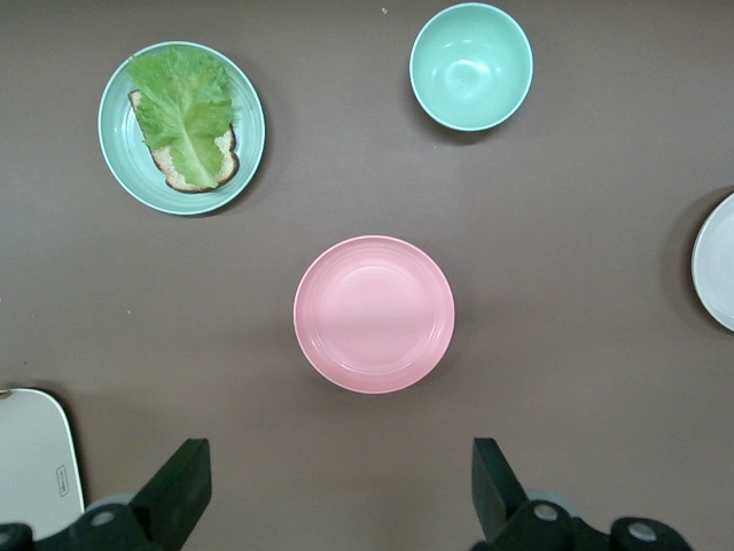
Where does the salmon pink plate at (374, 313) sit laterally compared with the fingertips?
Answer:
1.4 cm to the right.
What is the projected distance from the fingertips to the salmon pink plate at (374, 313) along the approach direction?
Answer:
40.7 cm.
